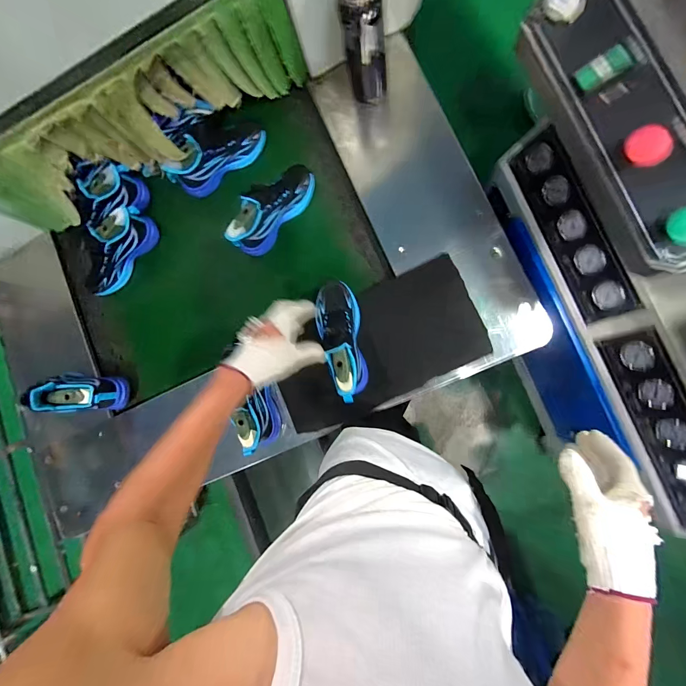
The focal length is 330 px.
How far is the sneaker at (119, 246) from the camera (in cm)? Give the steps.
Edge pixels: (148, 216), (91, 291)
True size across the line of sight ≈ 23.1 cm
Apparent size = √((148 − 91)² + (291 − 216)²) = 94 px
Depth = focal length × true size / apparent size = 330 × 23.1 / 94 = 81.1 cm
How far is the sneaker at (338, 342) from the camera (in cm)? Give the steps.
Edge pixels: (333, 282), (349, 403)
True size across the line of sight ≈ 24.6 cm
Apparent size = √((349 − 333)² + (403 − 282)²) = 122 px
Depth = focal length × true size / apparent size = 330 × 24.6 / 122 = 66.5 cm
